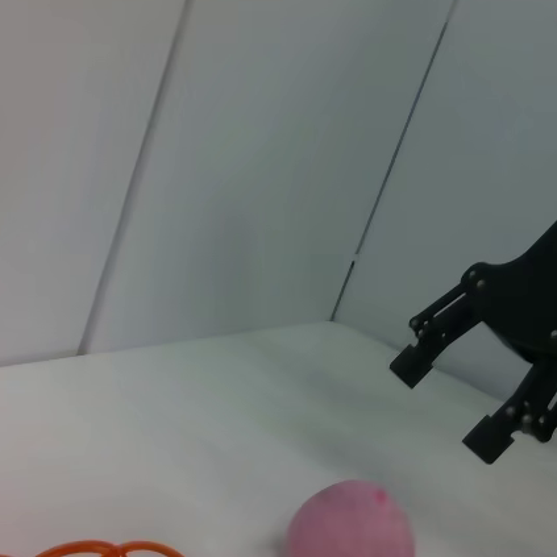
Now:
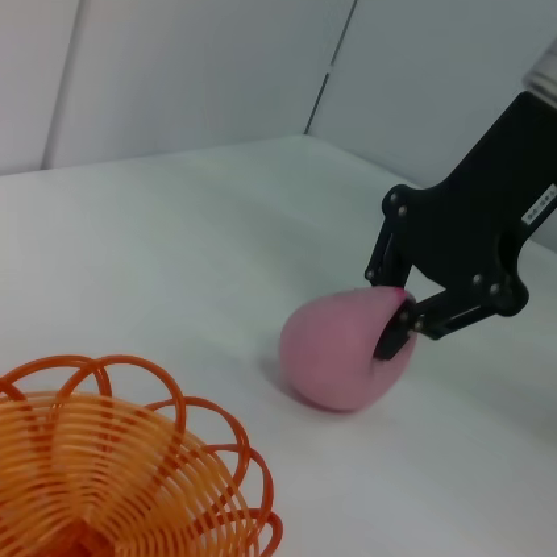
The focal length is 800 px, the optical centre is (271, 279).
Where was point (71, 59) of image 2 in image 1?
[112, 254]
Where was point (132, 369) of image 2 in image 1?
[153, 556]
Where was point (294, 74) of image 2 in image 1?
[319, 264]
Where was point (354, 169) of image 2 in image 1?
[379, 353]
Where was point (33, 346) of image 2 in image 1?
[58, 531]
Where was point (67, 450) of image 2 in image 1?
out of view
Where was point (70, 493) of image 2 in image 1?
out of view
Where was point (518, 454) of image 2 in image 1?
out of view
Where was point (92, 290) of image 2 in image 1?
[118, 474]
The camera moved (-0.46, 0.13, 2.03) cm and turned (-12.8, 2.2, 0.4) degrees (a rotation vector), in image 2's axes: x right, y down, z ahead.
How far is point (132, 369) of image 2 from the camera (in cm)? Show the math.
Match in image 1: (153, 556)
Lens distortion: small
Without the rotation = (153, 556) rotated by (12.8, -2.2, -0.4) degrees = (129, 369)
Shift in x = 129 - 132 = -3 px, too small to triangulate
Depth ≈ 37.8 cm
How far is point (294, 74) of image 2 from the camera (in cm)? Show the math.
Match in image 1: (319, 264)
Lens distortion: small
Without the rotation = (319, 264) rotated by (12.8, -2.2, -0.4) degrees = (288, 81)
Shift in y = 81 - 74 = 7 px, too small to triangulate
Depth ≈ 79.6 cm
